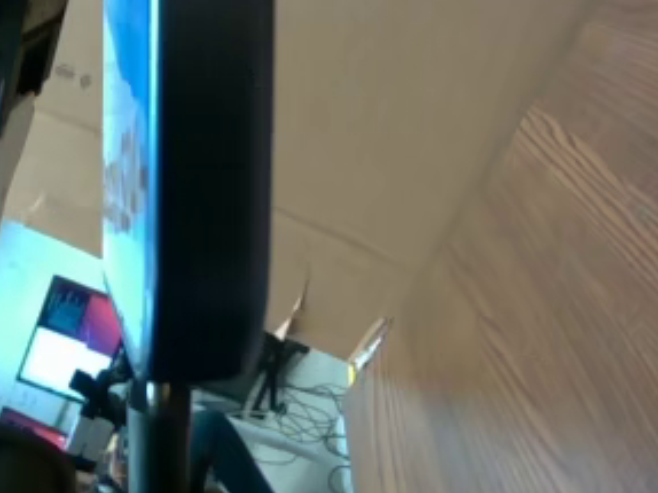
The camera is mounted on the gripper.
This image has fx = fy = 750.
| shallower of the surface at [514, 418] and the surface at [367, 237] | The surface at [514, 418]. |
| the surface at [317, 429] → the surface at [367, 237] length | 2.32m. |
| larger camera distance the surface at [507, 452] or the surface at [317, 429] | The surface at [317, 429]. |
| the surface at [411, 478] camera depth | 0.73m. |
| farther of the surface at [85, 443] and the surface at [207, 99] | The surface at [85, 443]. |
